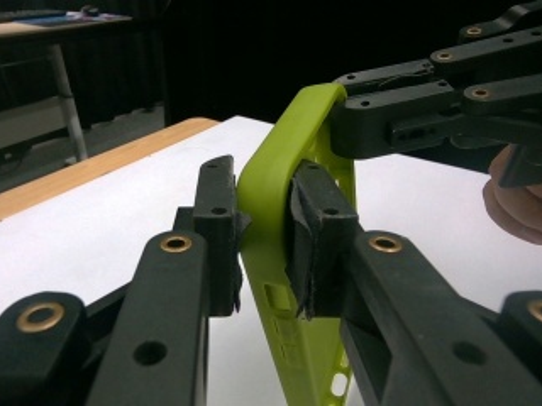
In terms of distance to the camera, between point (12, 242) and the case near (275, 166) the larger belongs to point (12, 242).
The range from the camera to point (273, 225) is 99 mm.
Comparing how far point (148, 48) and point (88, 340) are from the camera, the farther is point (148, 48).
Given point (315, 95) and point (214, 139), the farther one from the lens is point (214, 139).
